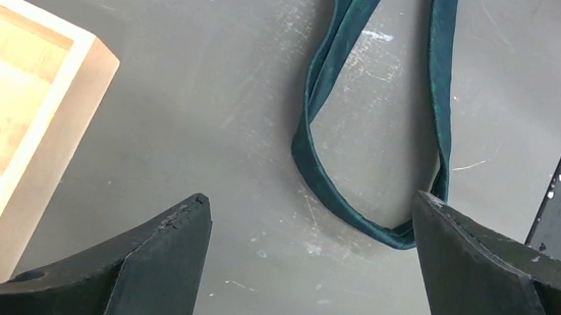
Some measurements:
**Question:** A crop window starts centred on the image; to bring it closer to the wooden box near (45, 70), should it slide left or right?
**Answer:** Left.

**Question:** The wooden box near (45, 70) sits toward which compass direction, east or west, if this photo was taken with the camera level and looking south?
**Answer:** East.

